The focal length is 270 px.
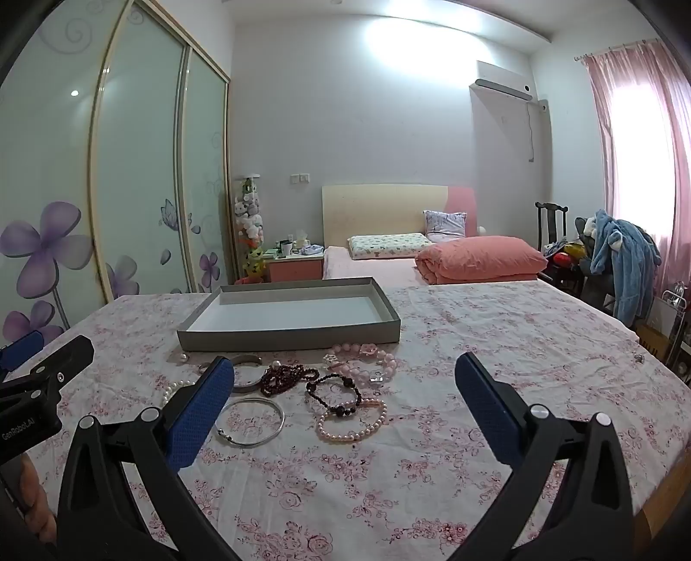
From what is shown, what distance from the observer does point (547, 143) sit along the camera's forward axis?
2.15 meters

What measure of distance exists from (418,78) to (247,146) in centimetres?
180.9

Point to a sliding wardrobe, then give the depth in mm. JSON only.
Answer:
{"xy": [143, 173], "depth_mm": 1038}

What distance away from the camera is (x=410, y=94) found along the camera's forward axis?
6.782 feet

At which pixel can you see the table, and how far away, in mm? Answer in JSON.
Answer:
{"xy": [497, 345], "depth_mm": 327}

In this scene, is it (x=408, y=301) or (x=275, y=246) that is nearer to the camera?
(x=408, y=301)

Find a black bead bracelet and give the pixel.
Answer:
(335, 395)

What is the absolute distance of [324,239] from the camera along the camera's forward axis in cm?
236.1

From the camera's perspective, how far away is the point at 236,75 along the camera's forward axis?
189.9cm

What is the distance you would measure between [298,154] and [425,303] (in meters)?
2.17

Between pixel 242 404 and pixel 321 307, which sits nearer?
pixel 242 404

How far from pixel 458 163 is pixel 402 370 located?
101.25 inches

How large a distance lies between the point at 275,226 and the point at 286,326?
6.945 feet

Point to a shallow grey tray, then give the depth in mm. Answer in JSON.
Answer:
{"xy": [294, 335], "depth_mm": 343}

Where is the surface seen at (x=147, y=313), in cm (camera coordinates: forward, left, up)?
(46.4, 43.3, -7.4)

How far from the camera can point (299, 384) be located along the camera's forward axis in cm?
28.4

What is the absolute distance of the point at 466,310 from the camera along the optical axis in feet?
1.46

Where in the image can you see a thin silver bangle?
[253, 421]

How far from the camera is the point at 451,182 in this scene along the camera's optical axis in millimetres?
2338

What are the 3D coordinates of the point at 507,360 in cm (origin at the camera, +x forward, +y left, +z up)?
(29.2, -21.4, -10.5)

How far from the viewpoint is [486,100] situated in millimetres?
2075

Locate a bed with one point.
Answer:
(374, 270)

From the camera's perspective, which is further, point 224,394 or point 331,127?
point 331,127
